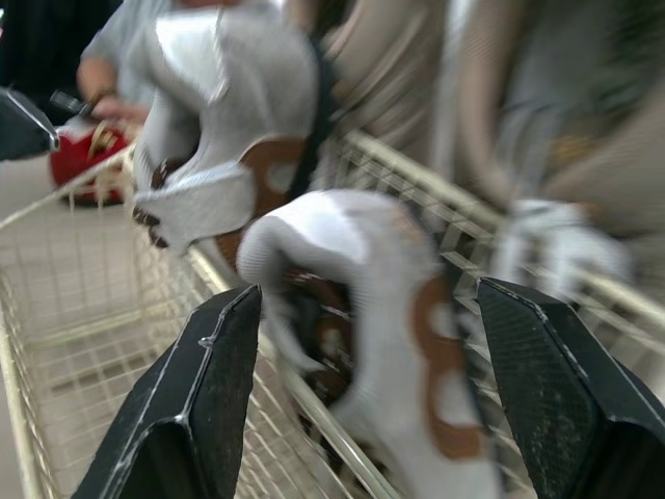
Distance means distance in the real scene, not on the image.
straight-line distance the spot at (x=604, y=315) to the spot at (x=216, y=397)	10 centimeters
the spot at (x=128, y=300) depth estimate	31 centimeters
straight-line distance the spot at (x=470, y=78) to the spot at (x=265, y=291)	9 centimeters
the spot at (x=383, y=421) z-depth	9 centimeters
